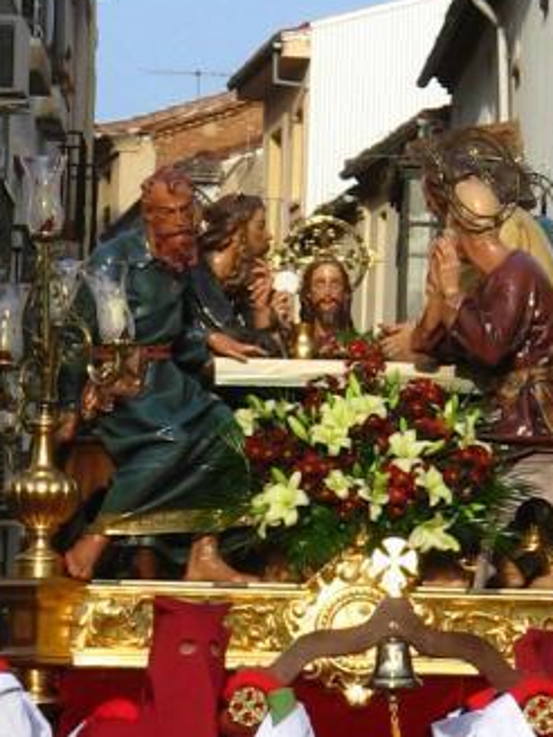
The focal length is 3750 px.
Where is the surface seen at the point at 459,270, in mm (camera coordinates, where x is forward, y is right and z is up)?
(13772, 674, 359)

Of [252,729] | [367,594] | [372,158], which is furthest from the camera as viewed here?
[372,158]

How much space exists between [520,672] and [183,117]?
44802mm

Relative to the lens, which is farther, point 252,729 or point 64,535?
point 64,535

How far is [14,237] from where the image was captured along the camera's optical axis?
90.3ft

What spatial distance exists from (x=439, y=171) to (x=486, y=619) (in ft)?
6.75

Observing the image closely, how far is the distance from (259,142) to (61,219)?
141ft

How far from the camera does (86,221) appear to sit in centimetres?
3746

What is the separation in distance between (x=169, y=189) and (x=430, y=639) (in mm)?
2270

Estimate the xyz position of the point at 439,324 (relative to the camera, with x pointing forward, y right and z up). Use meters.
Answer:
(13.67, 0.59, 0.16)

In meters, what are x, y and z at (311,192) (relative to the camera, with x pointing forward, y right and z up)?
(49.74, 0.46, 2.34)

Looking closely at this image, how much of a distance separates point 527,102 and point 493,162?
69.6 ft

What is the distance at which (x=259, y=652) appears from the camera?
41.3 feet

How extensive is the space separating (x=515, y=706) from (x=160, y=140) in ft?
150

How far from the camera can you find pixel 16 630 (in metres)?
12.8

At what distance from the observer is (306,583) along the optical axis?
41.8ft

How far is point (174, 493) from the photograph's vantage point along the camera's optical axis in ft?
43.2

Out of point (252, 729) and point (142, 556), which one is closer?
point (252, 729)

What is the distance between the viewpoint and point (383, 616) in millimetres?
12489

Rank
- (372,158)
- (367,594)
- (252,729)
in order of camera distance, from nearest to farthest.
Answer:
1. (252,729)
2. (367,594)
3. (372,158)

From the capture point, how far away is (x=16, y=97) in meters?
27.8

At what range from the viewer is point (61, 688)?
12677 mm

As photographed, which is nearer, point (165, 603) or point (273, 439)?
point (165, 603)
